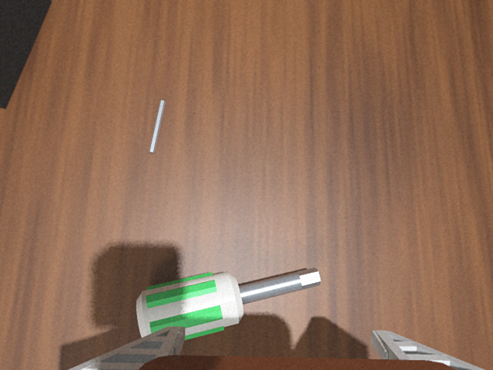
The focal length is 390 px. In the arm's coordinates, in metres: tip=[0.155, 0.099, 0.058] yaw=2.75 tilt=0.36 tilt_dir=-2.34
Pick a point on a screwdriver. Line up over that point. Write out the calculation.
Screwdriver: at (211, 301)
Spot straight below the gripper: (254, 320)
Offset right in the picture ≈ -0.024 m
Offset up in the picture ≈ 0.010 m
Picture right, in the arm's axes = (cos(yaw), sin(yaw)) = (cos(2.75), sin(2.75)) = (-0.924, 0.382)
Picture up, in the arm's axes = (-sin(yaw), cos(yaw)) = (-0.382, -0.924)
Move = offset right × picture right + offset up × picture up = -0.024 × (-0.924, 0.382) + 0.010 × (-0.382, -0.924) = (0.018, -0.018) m
Target = tip + move = (0.155, 0.099) + (0.018, -0.018) = (0.173, 0.081) m
Length of the move = √(0.018² + (-0.018)²) = 0.025 m
Lined up to begin with (within 0.02 m)? 0.025 ≥ 0.02, so no
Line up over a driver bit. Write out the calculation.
Driver bit: at (157, 126)
Spot straight below the gripper: (254, 320)
Offset right in the picture ≈ -0.055 m
Offset up in the picture ≈ 0.097 m
Picture right, in the arm's axes = (cos(yaw), sin(yaw)) = (cos(2.75), sin(2.75)) = (-0.924, 0.382)
Picture up, in the arm's axes = (-sin(yaw), cos(yaw)) = (-0.382, -0.924)
Move = offset right × picture right + offset up × picture up = -0.055 × (-0.924, 0.382) + 0.097 × (-0.382, -0.924) = (0.014, -0.111) m
Target = tip + move = (0.155, 0.099) + (0.014, -0.111) = (0.169, -0.012) m
Length of the move = √(0.014² + (-0.111)²) = 0.112 m
Lined up to begin with (within 0.02 m)? 0.112 ≥ 0.02, so no
